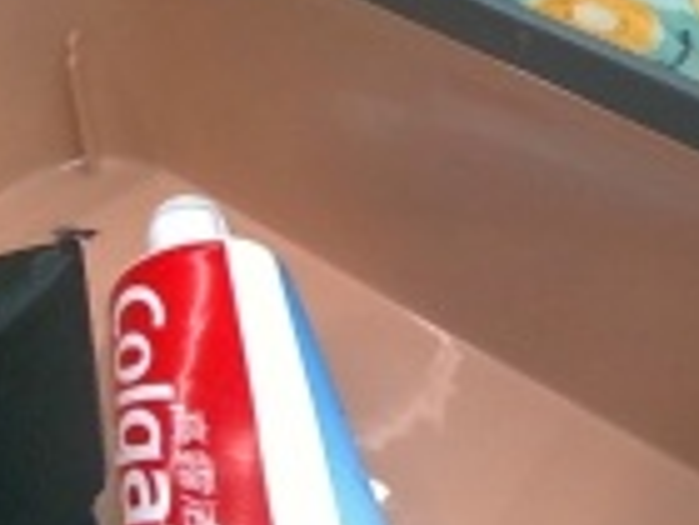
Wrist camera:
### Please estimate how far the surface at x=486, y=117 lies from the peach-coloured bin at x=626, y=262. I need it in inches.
1.5

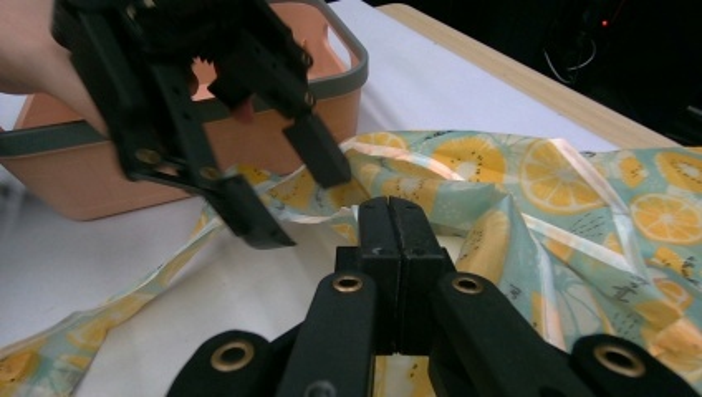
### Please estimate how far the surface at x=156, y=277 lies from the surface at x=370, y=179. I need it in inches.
6.1

